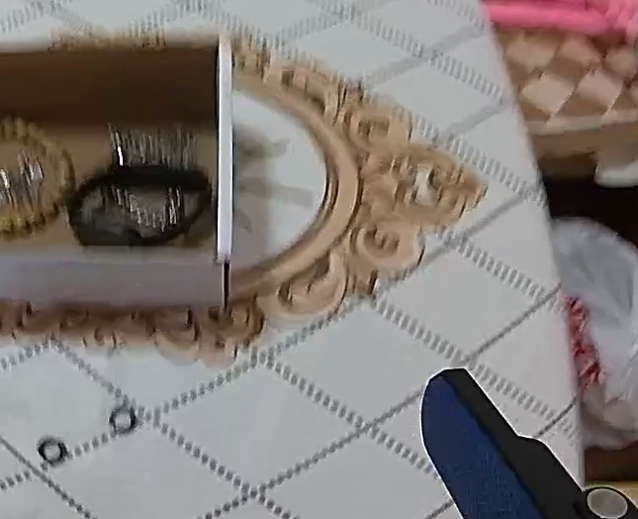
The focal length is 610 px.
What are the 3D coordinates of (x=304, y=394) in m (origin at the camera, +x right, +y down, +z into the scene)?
(-0.006, 0.067, 0.298)

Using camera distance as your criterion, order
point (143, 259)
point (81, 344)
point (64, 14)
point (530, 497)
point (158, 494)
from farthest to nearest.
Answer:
point (64, 14)
point (81, 344)
point (158, 494)
point (143, 259)
point (530, 497)

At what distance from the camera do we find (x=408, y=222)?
34.2 cm

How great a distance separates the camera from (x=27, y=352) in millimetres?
284

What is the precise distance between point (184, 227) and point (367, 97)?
0.147 metres

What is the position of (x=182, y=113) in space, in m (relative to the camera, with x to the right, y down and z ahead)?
(-0.077, -0.083, 0.336)

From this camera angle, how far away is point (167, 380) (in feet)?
0.953

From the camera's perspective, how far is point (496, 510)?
9.0cm

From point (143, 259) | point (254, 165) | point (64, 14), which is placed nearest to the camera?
point (143, 259)

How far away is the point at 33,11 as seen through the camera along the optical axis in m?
0.370

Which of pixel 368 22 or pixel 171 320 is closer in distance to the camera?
pixel 171 320

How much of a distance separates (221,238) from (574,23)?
68.0 centimetres

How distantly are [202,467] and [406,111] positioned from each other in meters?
0.239

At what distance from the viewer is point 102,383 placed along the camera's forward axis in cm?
28.5

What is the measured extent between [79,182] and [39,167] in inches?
1.06

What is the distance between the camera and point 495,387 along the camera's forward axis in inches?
12.29

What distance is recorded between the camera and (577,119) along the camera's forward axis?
0.677 m

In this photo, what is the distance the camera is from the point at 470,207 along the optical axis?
1.152 feet

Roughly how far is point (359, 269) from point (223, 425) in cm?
10.8

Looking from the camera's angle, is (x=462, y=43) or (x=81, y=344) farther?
(x=462, y=43)

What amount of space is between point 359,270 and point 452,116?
12.4cm

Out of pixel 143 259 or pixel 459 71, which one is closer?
pixel 143 259

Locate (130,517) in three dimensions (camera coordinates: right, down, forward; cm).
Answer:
(-8.4, 12.5, 26.2)
